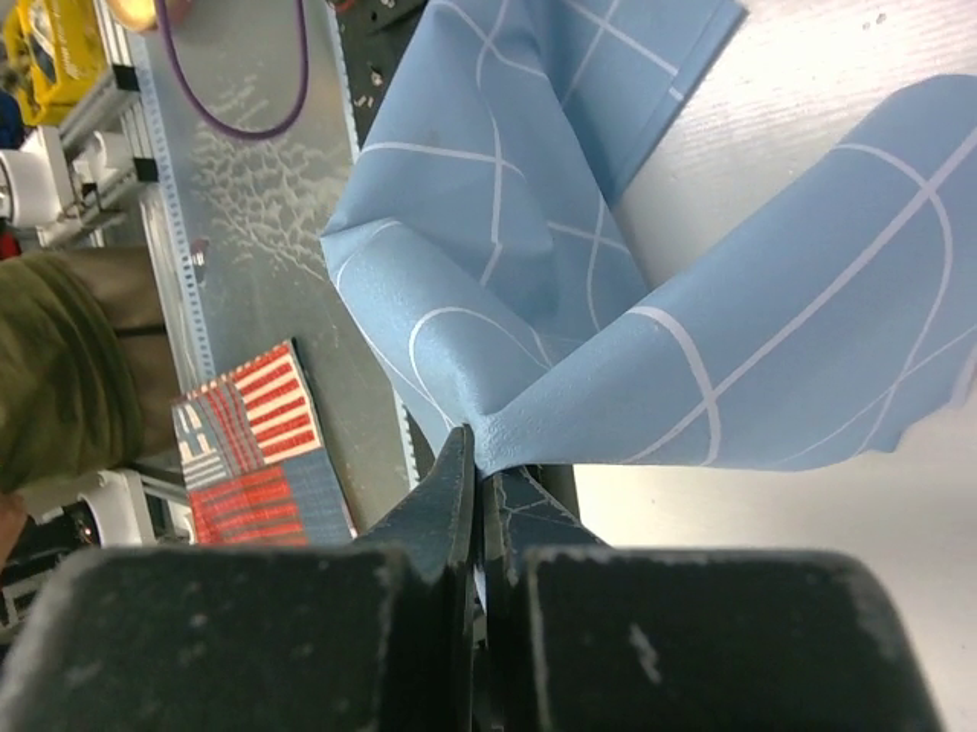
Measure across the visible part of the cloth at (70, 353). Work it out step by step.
Real size ≈ 31.4 cm
Edges: (70, 272), (70, 476)
Size in pixels = 476 - 272 = 204 px
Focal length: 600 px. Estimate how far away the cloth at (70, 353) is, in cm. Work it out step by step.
Depth = focal length * real size / size in pixels = 600 * 31.4 / 204 = 92.4 cm
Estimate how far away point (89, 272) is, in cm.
90.0
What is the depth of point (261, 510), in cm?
70.0
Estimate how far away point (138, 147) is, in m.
0.74
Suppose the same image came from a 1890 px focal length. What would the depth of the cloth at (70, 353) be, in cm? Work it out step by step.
Depth = focal length * real size / size in pixels = 1890 * 31.4 / 204 = 290.9 cm
